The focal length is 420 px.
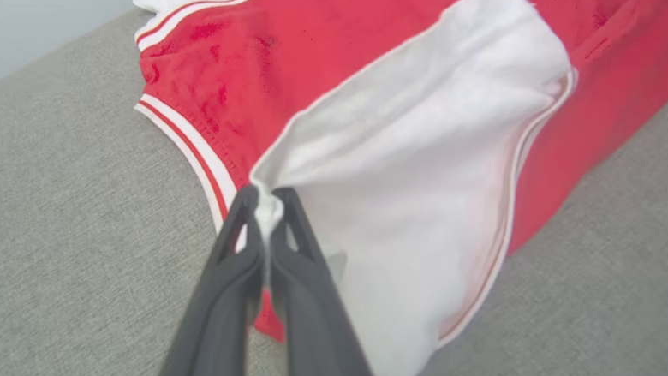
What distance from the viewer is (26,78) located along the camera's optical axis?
0.324 m

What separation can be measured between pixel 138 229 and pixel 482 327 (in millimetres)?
169

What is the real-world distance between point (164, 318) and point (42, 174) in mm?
138

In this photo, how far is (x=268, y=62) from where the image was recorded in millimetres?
257

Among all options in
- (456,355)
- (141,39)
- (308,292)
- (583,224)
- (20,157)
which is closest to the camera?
(308,292)

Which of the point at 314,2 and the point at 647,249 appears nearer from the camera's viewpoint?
the point at 647,249

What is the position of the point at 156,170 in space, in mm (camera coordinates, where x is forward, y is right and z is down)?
(233, -102, -10)

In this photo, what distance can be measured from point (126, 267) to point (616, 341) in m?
0.215

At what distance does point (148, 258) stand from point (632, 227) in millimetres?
224

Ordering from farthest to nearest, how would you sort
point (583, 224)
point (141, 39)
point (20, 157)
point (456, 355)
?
point (141, 39), point (20, 157), point (583, 224), point (456, 355)

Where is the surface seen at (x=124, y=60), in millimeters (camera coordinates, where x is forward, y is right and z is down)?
(310, -164, -101)

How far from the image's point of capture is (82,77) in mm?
307

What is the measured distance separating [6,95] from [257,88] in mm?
238

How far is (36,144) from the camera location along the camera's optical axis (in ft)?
0.860

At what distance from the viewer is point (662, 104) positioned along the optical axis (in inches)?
9.12

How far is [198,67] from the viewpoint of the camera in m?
0.262

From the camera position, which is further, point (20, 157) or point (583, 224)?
point (20, 157)

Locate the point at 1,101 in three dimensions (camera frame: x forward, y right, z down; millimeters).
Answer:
(307, -270, -70)

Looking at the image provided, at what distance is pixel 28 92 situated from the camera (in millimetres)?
307

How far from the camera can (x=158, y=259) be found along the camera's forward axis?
20.2 cm

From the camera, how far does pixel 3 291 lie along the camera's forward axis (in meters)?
0.200

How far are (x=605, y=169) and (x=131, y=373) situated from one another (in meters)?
0.237
